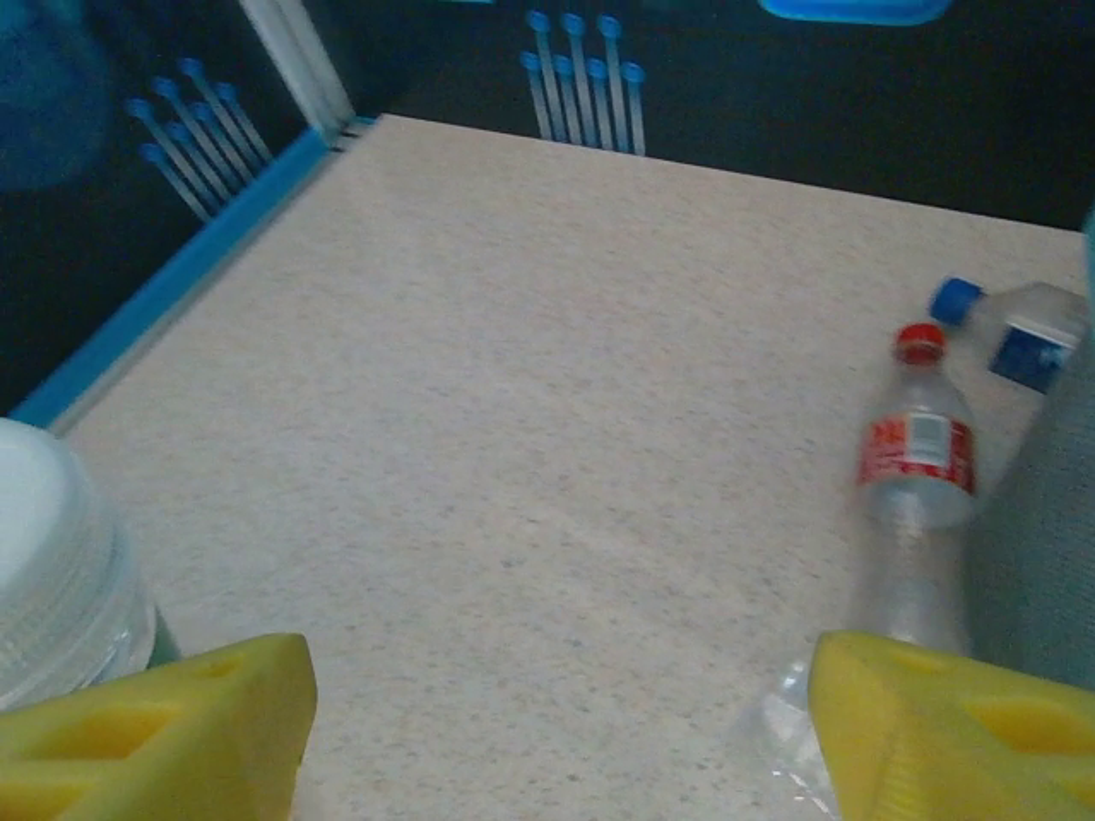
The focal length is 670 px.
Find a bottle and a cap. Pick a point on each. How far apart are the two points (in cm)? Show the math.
Bottle: pixel (1029, 329), depth ≈ 41.0 cm
Cap: pixel (921, 342), depth ≈ 43.1 cm
Difference in the image plane ≈ 5.6 cm
Depth difference = 43.1 - 41.0 = 2.1 cm
Straight-line distance = sqrt(difference in the image plane^2 + depth difference^2) = sqrt(5.6^2 + 2.1^2) = 6.0 cm
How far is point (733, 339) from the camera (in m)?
0.517
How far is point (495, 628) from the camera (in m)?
0.431
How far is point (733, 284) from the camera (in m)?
0.548
